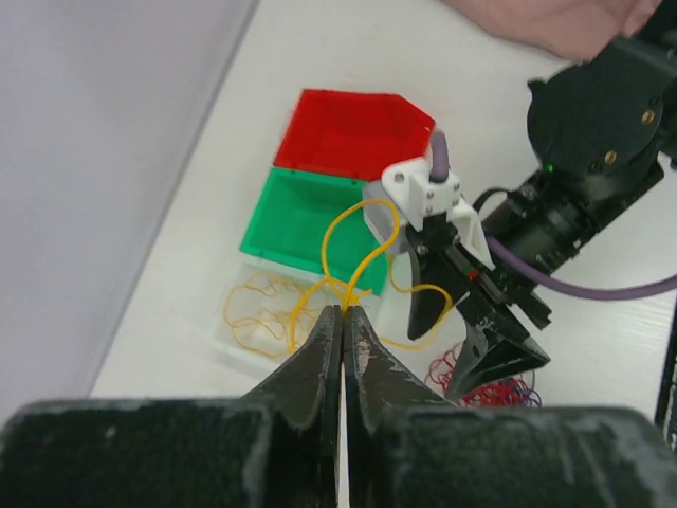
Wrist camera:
Question: Which one's further back, the spot at pixel (665, 198) or the spot at pixel (72, 258)?
Answer: spot at pixel (72, 258)

Question: Say the depth of the spot at pixel (392, 76). In mm, please.
Answer: 674

Question: What distance separates the spot at pixel (168, 340) from the camera? In mm, please.
Answer: 673

Question: Which lies at the greater depth: the spot at pixel (400, 238) or the spot at pixel (654, 325)?
Answer: spot at pixel (654, 325)

Question: What's the range from the camera to the spot at pixel (44, 258)? In mm, please.
Answer: 620

Question: Between the spot at pixel (654, 325) and the spot at pixel (400, 238), what's the distance? In mm, please.
Answer: 366

